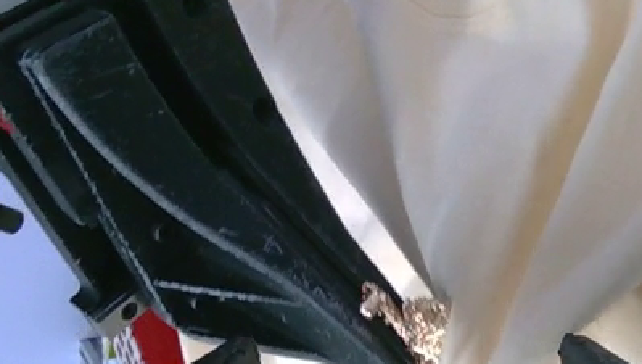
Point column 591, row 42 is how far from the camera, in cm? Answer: 19.4 centimeters.
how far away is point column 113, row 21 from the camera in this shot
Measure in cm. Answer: 17.1 centimeters.
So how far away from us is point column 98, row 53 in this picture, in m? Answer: 0.170 meters.
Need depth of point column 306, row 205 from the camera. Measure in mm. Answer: 189 millimeters.
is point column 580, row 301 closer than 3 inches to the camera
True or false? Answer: False.
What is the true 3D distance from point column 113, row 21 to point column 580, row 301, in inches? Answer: 5.0 inches.
